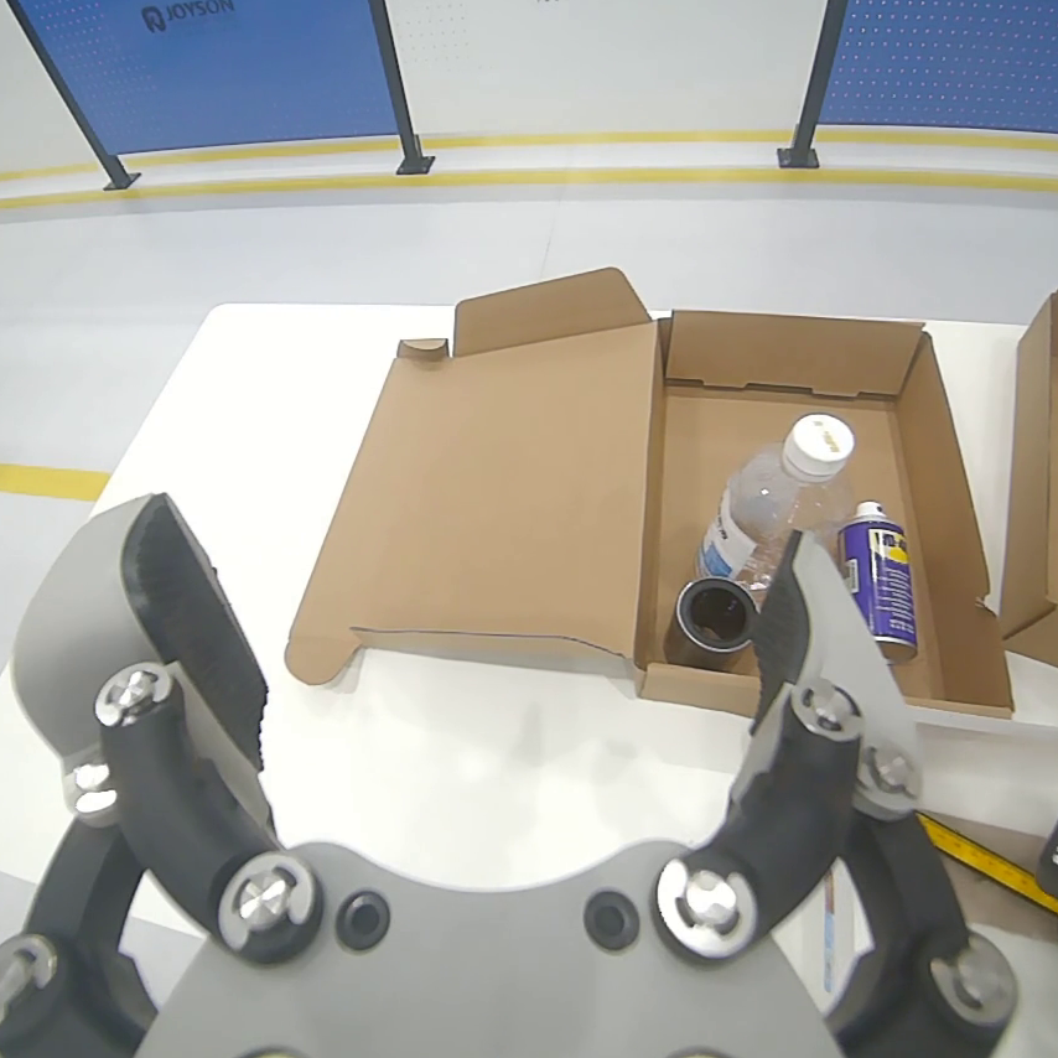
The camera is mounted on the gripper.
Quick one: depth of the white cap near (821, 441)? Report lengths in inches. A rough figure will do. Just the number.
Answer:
11
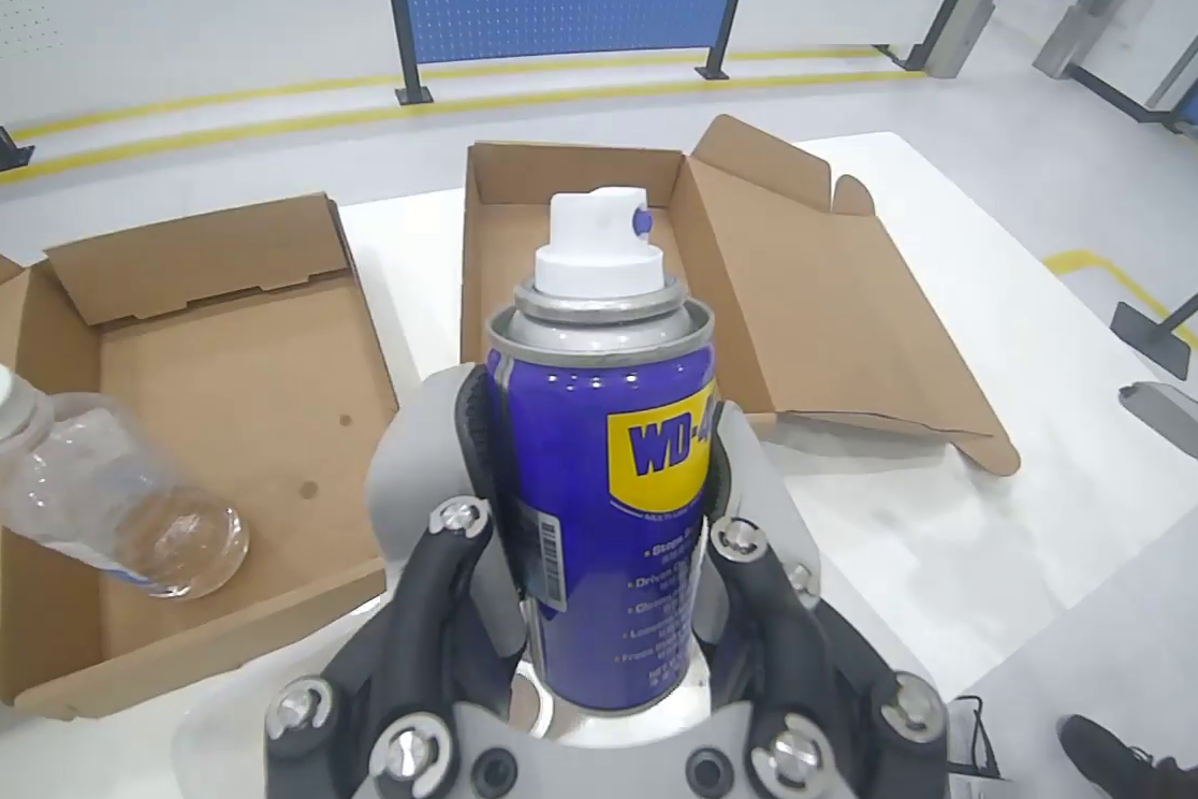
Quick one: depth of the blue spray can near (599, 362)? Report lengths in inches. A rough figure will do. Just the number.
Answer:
4
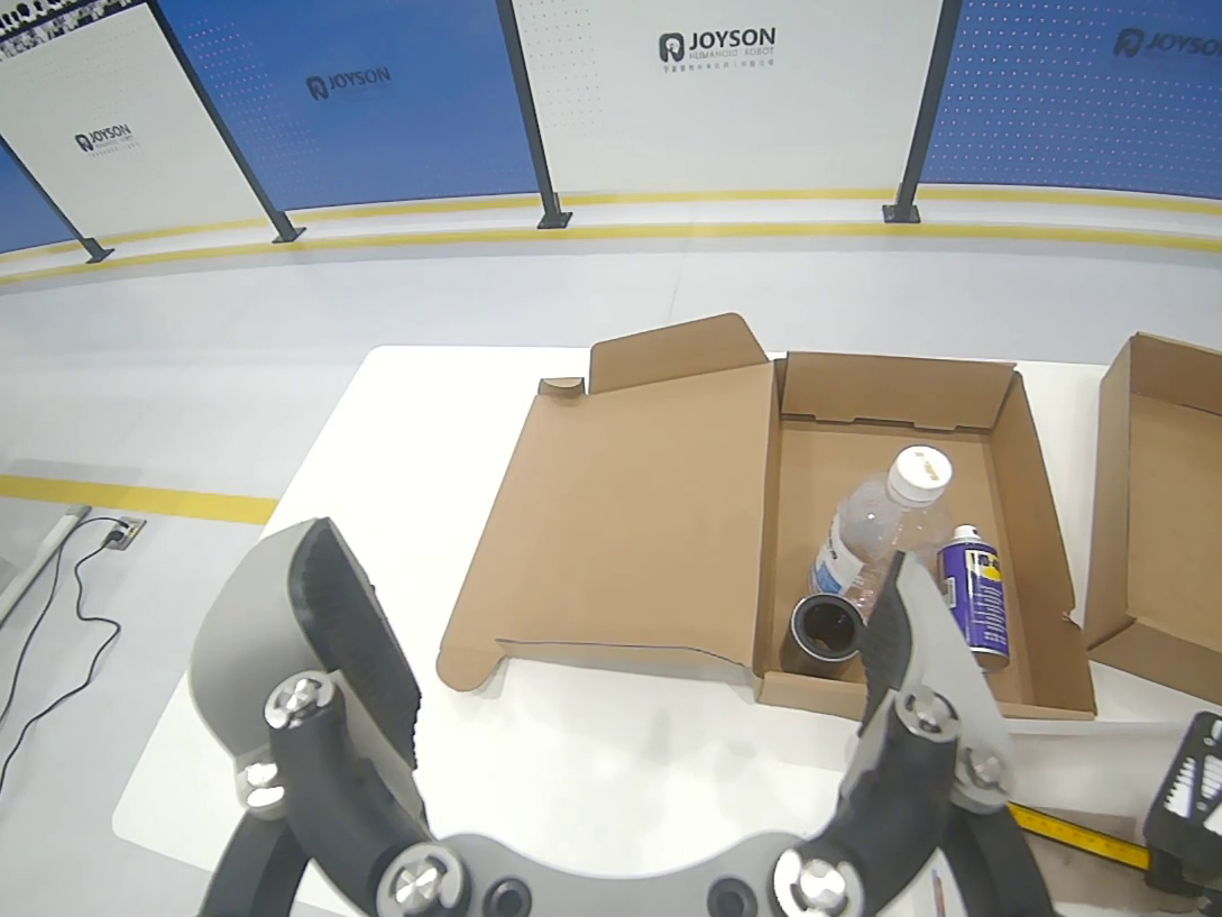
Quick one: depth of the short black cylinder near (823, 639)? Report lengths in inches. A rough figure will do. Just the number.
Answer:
15
